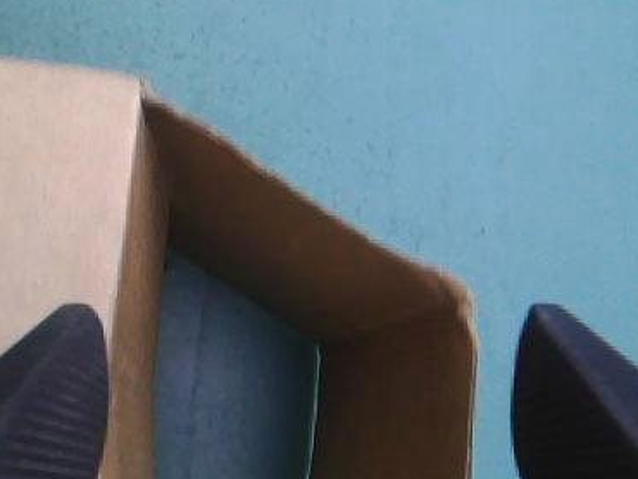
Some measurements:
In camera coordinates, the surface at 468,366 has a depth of 24.5 centimetres.
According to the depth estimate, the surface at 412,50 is 43.9 centimetres from the camera.
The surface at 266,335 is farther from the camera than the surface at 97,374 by 28.0 centimetres.
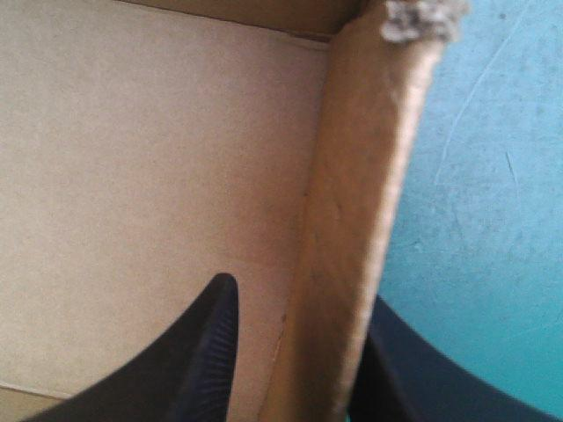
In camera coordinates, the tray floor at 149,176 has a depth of 17.4 centimetres.
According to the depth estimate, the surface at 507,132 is 16.7 centimetres from the camera.
